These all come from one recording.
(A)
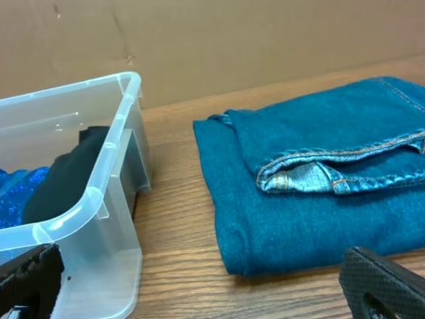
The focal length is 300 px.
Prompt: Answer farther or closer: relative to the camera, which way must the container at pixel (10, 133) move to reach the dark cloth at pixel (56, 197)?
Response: closer

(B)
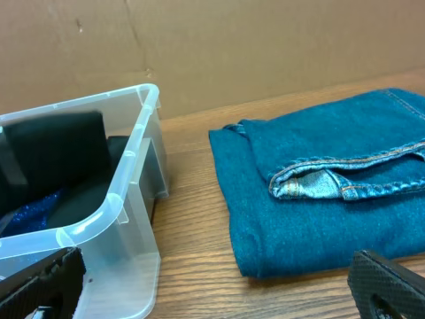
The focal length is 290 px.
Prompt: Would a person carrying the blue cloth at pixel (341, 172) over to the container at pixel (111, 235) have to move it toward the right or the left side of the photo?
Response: left

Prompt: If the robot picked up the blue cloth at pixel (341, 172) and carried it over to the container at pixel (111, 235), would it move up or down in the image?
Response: down

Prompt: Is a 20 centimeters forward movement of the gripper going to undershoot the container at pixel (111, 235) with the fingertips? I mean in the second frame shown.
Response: no

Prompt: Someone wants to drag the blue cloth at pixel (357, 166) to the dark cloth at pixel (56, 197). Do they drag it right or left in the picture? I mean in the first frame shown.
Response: left

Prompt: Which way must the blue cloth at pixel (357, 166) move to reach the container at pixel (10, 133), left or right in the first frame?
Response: left

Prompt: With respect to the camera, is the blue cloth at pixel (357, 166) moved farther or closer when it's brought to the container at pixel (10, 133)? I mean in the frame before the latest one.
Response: farther

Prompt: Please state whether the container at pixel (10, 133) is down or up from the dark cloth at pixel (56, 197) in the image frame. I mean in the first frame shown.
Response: up

